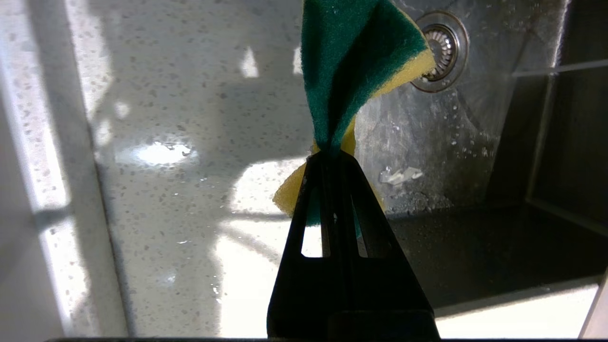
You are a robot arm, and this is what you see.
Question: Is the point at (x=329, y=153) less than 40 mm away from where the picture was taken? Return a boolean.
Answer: false

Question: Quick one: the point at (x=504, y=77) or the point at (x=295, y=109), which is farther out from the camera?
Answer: the point at (x=504, y=77)

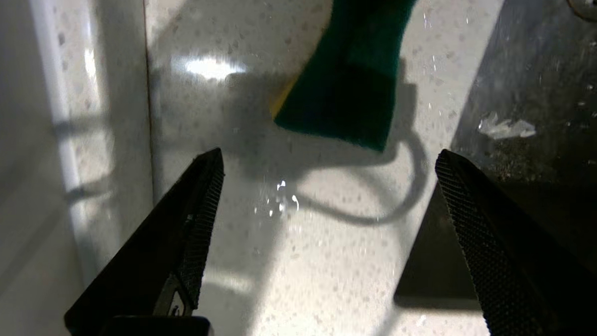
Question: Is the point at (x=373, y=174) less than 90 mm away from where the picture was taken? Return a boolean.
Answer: false

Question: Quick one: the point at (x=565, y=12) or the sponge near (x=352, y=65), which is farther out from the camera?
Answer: the point at (x=565, y=12)

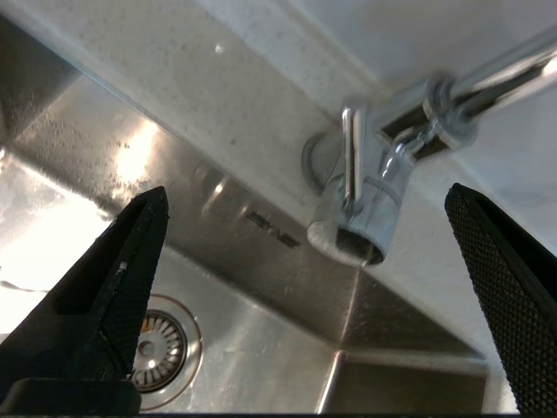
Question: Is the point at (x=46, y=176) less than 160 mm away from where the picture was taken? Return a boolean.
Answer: false

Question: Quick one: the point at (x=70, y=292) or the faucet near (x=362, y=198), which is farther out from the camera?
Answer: the faucet near (x=362, y=198)

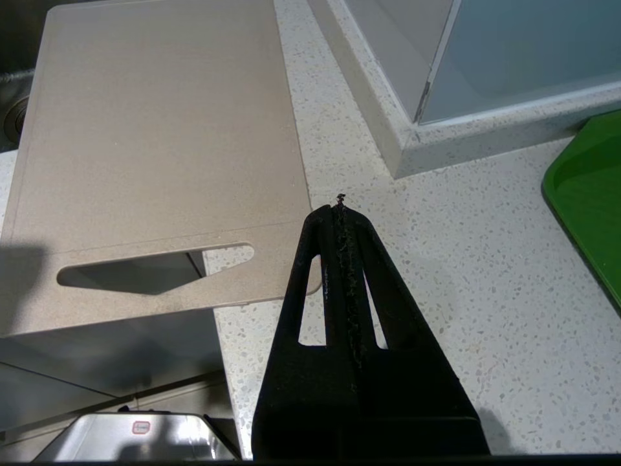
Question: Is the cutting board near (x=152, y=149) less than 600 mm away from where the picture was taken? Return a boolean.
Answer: true

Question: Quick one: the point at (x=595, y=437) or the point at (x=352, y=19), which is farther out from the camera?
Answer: the point at (x=352, y=19)

